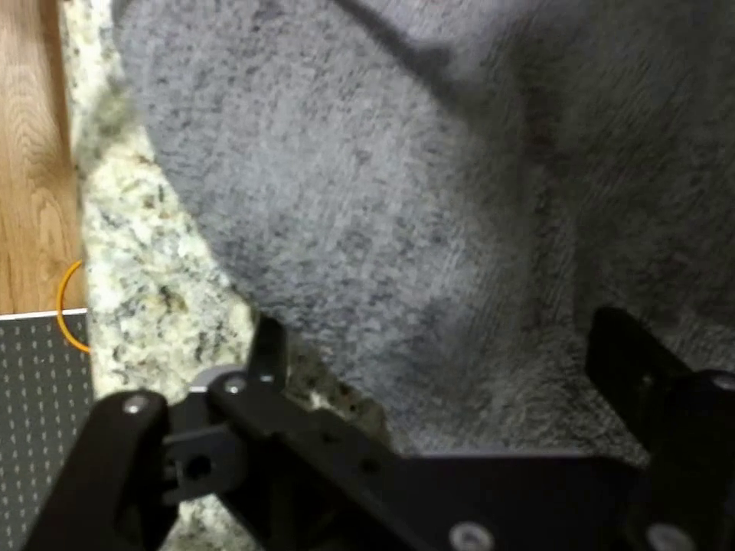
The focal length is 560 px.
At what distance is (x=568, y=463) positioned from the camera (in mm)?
96

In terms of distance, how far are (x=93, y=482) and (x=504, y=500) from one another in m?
0.063

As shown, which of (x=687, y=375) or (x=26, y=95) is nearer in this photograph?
(x=687, y=375)

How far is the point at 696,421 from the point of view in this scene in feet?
0.323

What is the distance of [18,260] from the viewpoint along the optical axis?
0.949 m

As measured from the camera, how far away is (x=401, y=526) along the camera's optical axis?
0.234 feet

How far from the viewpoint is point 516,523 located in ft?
0.269

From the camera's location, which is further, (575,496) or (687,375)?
(687,375)

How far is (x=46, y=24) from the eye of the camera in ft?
2.967

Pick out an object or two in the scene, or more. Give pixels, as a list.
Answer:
- fuzzy grey cloth (334, 192)

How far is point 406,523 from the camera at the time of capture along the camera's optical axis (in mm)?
71

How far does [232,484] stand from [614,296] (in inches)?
4.60

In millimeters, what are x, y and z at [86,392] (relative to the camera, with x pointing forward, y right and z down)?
(1002, -516, 216)

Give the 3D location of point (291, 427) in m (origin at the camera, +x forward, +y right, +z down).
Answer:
(0.094, -0.013, 0.026)

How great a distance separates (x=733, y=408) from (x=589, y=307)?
0.192 feet

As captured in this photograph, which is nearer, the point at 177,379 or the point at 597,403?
the point at 597,403

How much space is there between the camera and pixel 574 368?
0.538ft

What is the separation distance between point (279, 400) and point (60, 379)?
1.045 m
